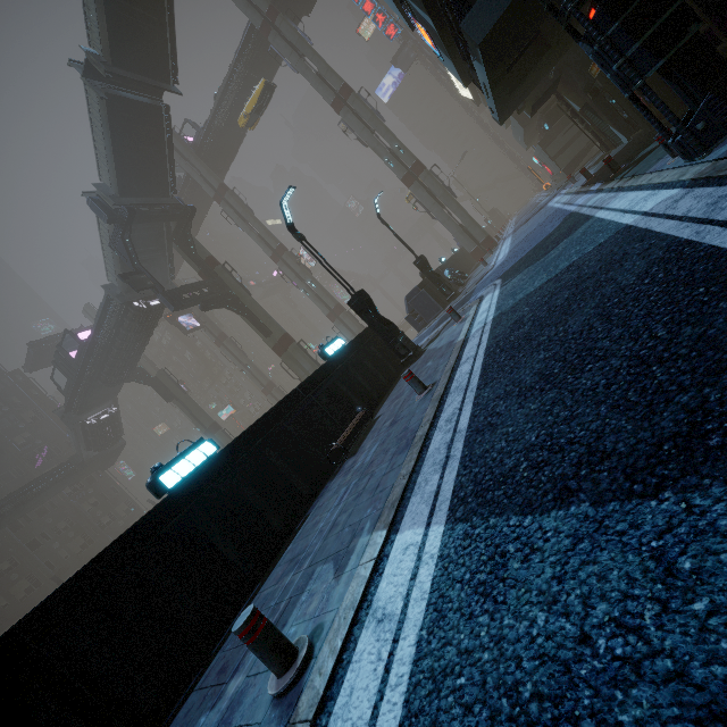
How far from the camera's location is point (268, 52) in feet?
107

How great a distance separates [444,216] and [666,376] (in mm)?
33181

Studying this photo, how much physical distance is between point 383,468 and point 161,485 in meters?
3.56

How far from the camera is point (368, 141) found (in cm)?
3228

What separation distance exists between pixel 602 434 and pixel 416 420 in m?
3.90

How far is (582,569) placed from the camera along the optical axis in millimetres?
1766

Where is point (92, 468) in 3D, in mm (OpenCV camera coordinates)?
(-33260, 12899, 44625)

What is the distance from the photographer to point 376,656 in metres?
2.38

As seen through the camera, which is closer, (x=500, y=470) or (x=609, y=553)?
(x=609, y=553)

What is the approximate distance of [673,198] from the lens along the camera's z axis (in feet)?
17.0

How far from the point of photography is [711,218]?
3.71 metres

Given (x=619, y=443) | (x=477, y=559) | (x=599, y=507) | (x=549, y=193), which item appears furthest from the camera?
(x=549, y=193)

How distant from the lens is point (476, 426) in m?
4.09

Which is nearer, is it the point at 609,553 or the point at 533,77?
the point at 609,553

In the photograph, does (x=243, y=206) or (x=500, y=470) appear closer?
(x=500, y=470)

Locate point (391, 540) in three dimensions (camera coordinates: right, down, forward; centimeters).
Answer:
(27, 173, 356)

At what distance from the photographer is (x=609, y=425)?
7.97 feet

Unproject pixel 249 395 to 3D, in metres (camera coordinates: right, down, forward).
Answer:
(-24.58, 6.97, 78.25)

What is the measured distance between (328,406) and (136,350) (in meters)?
31.2

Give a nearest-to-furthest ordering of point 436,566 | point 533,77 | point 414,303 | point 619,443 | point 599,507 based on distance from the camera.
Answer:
point 599,507
point 619,443
point 436,566
point 533,77
point 414,303

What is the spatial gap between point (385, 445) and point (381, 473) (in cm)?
107

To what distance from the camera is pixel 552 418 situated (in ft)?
9.92

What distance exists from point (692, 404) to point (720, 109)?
19.4 ft
